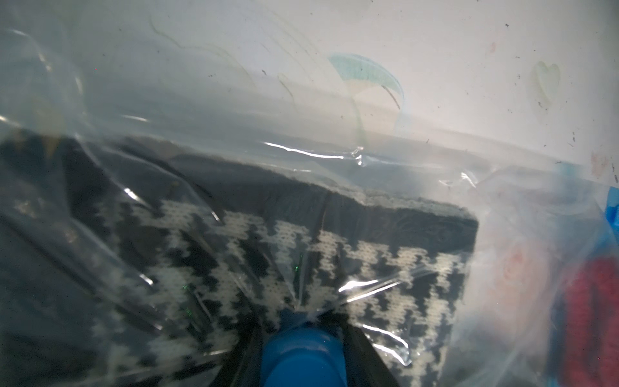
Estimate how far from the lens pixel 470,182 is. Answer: 15.9 cm from the camera.
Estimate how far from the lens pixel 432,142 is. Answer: 14.9 cm from the camera.
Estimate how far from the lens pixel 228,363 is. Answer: 7.2 cm from the camera.
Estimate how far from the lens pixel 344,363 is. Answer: 8.5 cm from the camera.
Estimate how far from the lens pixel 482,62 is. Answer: 16.4 cm from the camera.
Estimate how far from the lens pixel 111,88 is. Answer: 9.6 cm from the camera.
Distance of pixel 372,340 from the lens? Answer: The camera is 11.0 cm from pixel 372,340.
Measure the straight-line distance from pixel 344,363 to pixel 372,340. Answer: Just about 3.1 cm.
